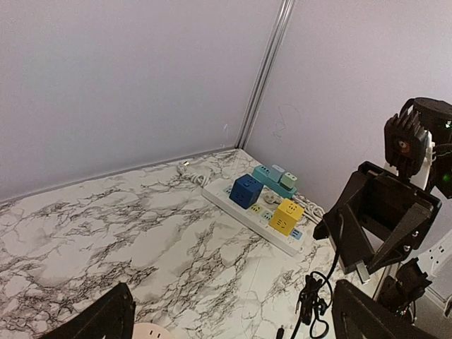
Input: Roughly how long would you say the yellow cube is?
Output: Roughly 7.9 centimeters
Input: In this picture, how far from the camera is the white power strip located at (255, 218)?
Output: Roughly 59.5 centimeters
Input: Grasp planning: width of the yellow cube?
Output: Roughly 5.6 centimeters
Input: Distance of the white power strip located at (255, 218) relative to the yellow cube located at (287, 215)?
Output: Roughly 8.8 centimeters
